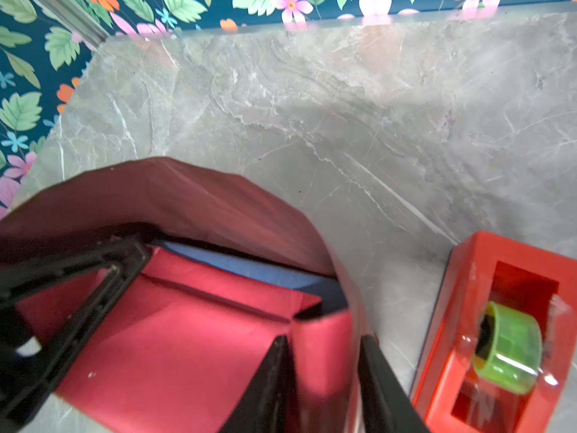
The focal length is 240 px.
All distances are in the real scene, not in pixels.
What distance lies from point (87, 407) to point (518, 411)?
21.6 centimetres

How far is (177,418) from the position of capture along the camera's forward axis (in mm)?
111

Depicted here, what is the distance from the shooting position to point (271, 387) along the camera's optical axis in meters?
0.069

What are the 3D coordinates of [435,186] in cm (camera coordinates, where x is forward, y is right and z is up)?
(21.2, 14.0, 2.7)

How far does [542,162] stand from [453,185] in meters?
0.075

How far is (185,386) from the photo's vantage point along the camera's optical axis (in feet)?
0.375

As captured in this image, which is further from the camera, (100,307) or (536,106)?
(536,106)

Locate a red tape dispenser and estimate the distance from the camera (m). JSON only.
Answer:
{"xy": [448, 338], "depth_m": 0.137}

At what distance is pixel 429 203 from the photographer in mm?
210

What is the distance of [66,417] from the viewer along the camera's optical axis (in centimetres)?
30.9

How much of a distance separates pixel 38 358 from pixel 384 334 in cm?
20.6

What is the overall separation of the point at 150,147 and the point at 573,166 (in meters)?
0.496

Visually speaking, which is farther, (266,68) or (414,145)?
(266,68)

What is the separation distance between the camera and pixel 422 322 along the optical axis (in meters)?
0.189

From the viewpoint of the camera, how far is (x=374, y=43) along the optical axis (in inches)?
11.13

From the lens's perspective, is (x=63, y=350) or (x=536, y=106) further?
(x=536, y=106)

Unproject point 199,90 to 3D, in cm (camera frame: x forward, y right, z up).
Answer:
(38.3, -13.0, 18.0)

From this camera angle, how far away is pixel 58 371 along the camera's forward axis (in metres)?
0.122

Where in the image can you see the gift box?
(260, 269)
